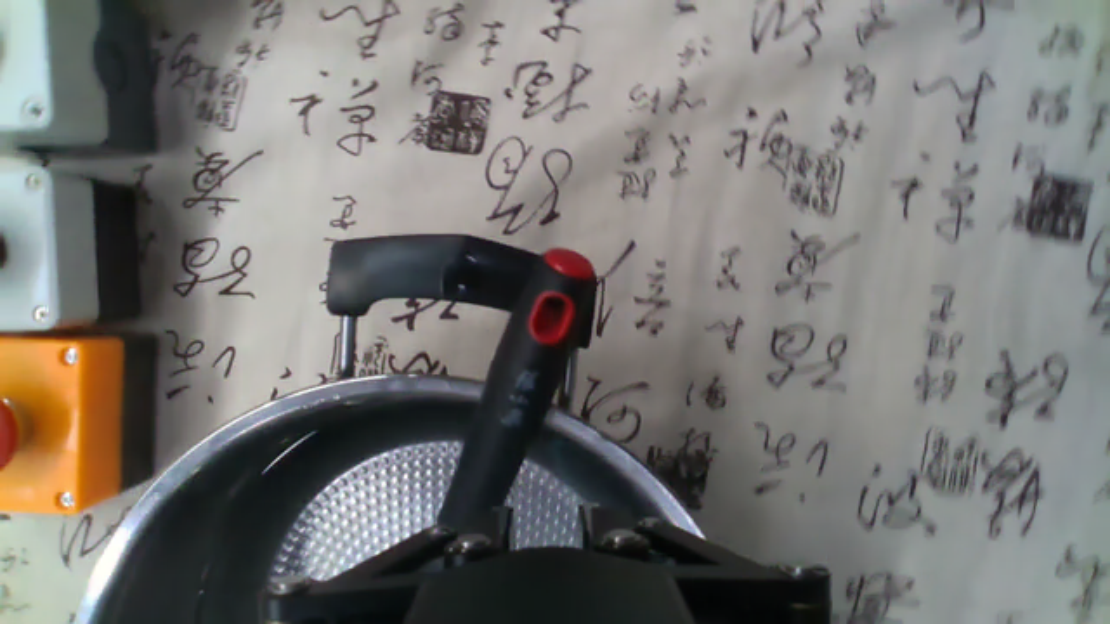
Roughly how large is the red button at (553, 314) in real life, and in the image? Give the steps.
Actual size ≈ 1.8 cm
Edge pixels: (539, 343), (563, 294)
Size in the image = √((563 − 539)² + (343 − 294)²) = 55 px
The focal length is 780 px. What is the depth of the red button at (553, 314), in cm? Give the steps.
Depth = focal length × actual size / size in the image = 780 × 1.8 / 55 = 25.5 cm
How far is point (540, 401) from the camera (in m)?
0.277
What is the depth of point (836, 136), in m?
0.397
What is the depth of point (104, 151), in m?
0.388
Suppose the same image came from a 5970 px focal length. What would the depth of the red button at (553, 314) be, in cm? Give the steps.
Depth = focal length × actual size / size in the image = 5970 × 1.8 / 55 = 195.4 cm
